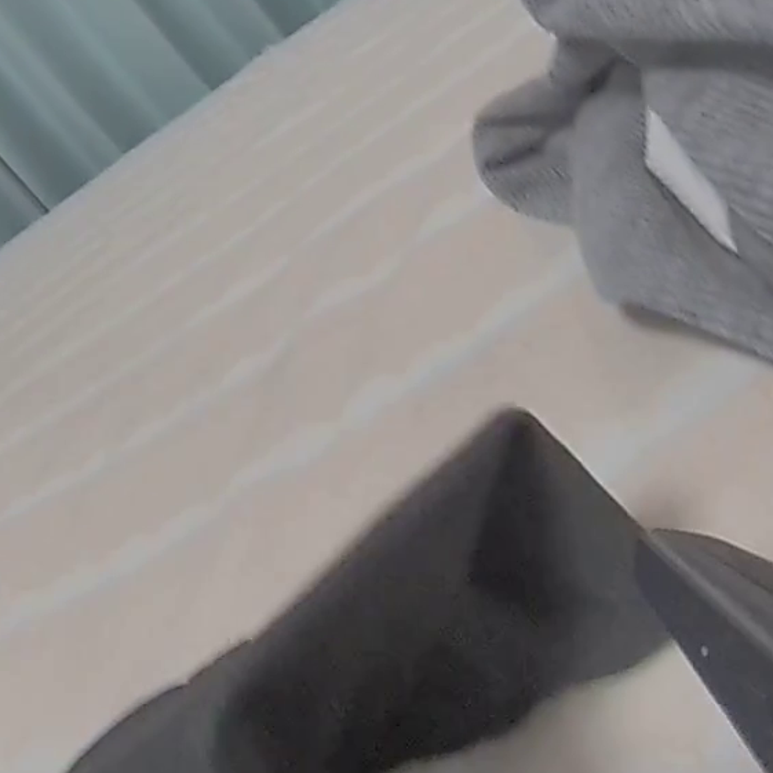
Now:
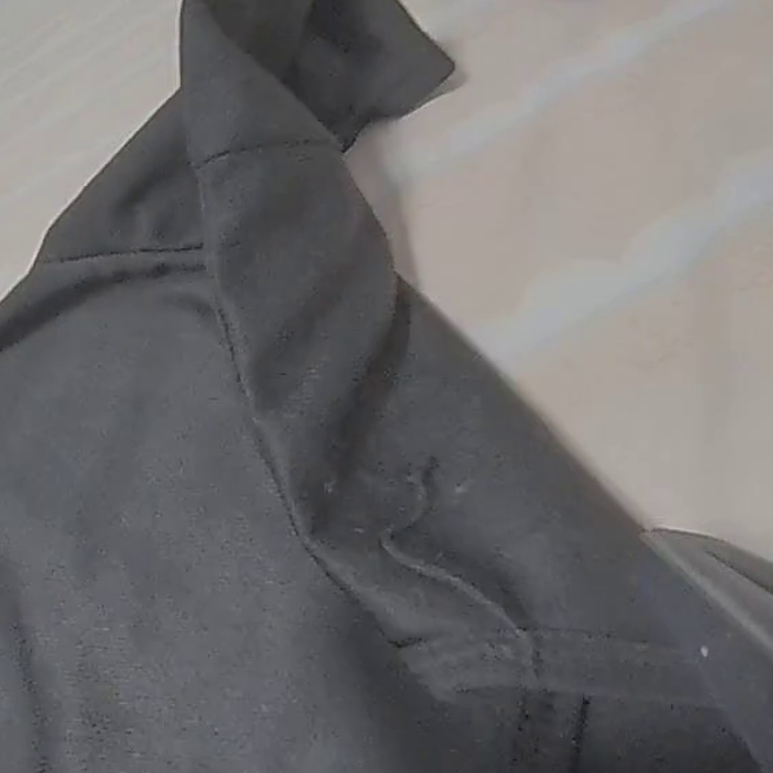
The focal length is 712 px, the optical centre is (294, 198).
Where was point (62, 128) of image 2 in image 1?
[70, 517]
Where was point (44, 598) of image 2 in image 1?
out of view
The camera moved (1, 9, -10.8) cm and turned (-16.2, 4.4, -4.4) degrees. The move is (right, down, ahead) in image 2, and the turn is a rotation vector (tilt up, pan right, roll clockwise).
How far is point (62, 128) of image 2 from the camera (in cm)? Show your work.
Same point in image 1: (70, 517)
Lens distortion: too large to triangulate
Estimated depth ≈ 42.5 cm
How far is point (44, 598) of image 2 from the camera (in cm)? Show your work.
Same point in image 1: out of view, so can't triangulate
Estimated depth ≈ 17.2 cm
